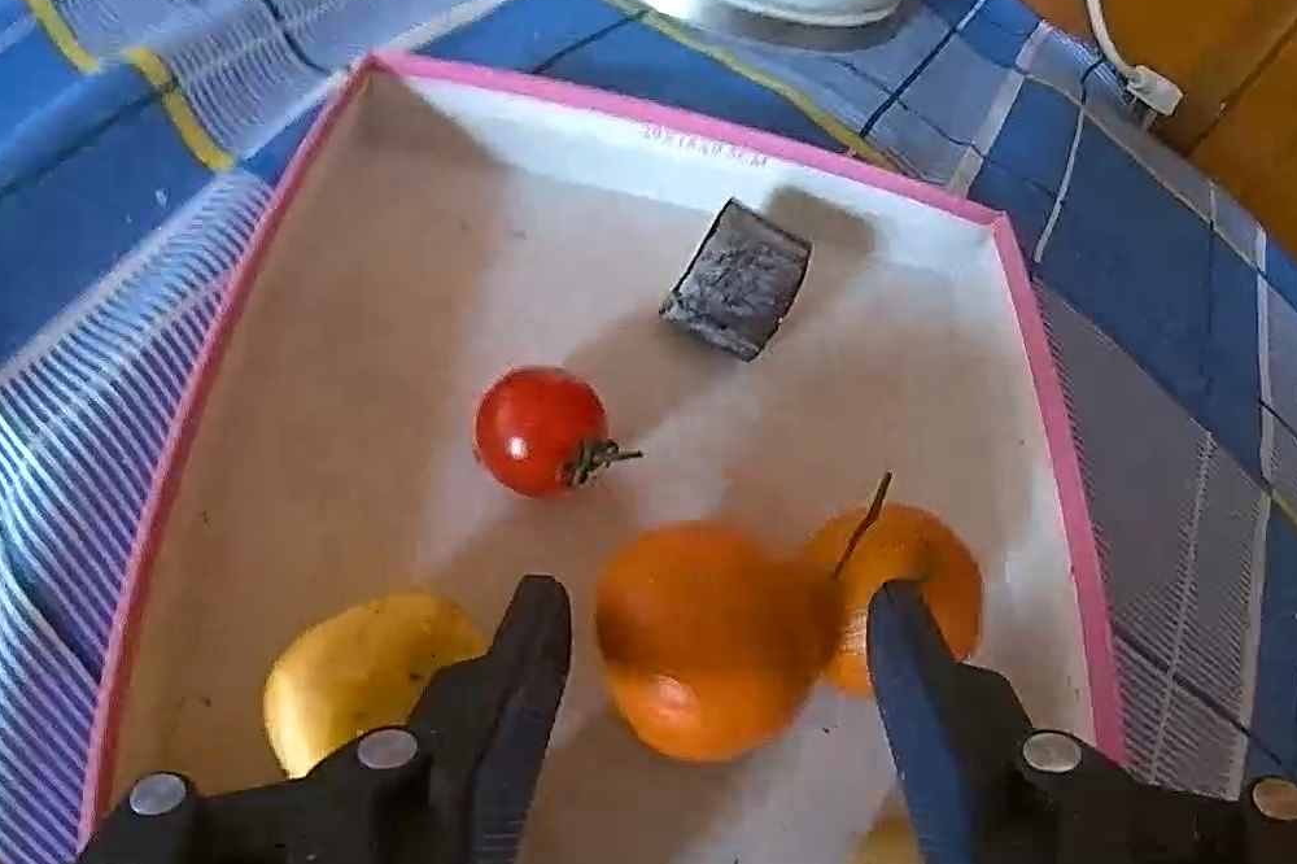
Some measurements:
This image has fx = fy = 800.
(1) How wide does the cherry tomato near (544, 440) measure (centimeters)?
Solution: Approximately 2.7 cm.
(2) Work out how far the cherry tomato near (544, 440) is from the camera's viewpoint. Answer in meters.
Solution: Approximately 0.149 m.
